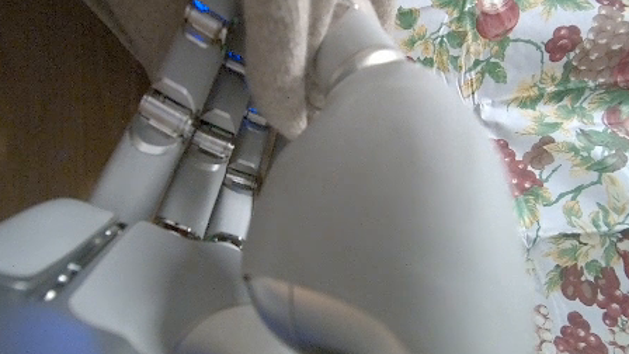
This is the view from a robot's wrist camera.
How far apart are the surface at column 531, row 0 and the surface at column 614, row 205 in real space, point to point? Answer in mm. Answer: ~292mm.
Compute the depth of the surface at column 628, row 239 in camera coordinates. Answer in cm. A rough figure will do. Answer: ~50cm.
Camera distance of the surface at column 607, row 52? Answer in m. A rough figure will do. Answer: ~0.50m.
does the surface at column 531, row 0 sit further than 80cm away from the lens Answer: No.
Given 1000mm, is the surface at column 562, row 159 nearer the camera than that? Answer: Yes.
